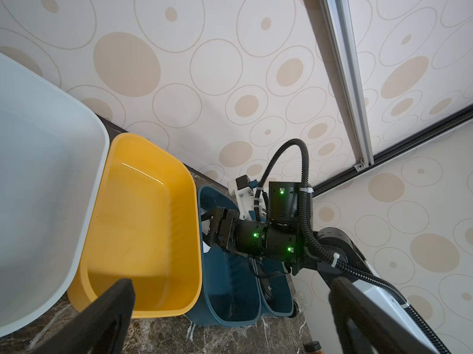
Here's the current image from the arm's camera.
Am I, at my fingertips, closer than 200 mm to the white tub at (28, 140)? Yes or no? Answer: No
